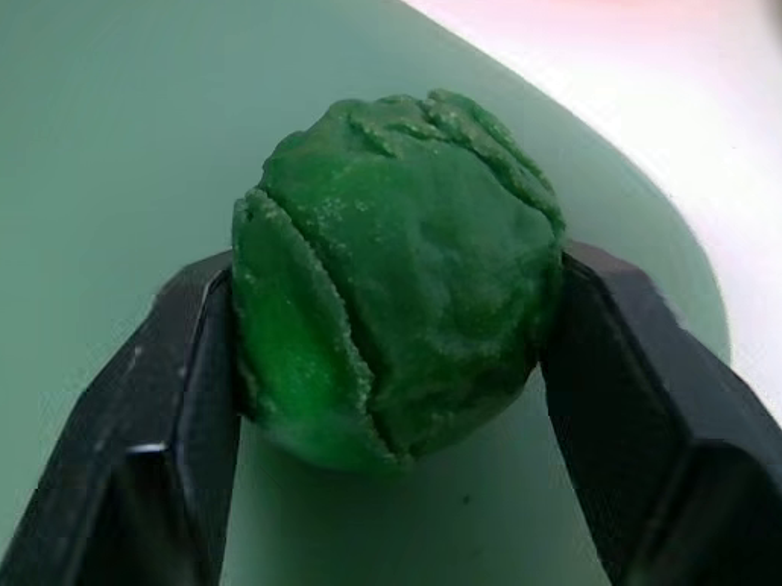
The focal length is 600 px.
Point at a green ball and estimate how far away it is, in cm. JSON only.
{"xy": [397, 274], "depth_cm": 7.0}
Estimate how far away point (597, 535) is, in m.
0.072
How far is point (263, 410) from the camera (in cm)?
7.6
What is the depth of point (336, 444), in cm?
7.4
